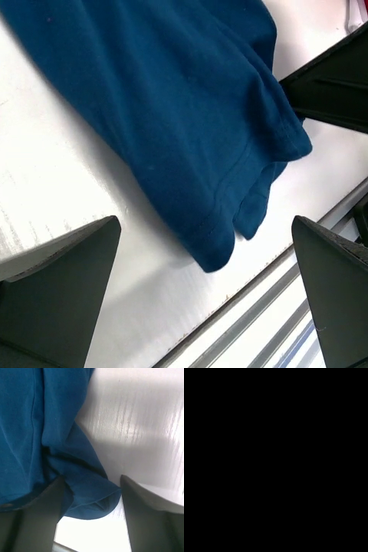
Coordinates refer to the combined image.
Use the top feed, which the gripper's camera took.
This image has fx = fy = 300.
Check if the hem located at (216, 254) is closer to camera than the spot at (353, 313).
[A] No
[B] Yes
[A] No
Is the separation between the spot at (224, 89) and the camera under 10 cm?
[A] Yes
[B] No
[B] No
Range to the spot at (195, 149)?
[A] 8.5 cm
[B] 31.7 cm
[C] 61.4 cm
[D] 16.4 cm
[D] 16.4 cm
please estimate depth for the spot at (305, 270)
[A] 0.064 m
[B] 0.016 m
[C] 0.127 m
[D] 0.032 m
[C] 0.127 m
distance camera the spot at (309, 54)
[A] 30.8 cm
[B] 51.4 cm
[A] 30.8 cm
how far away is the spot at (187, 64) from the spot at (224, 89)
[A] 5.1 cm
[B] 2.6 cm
[B] 2.6 cm
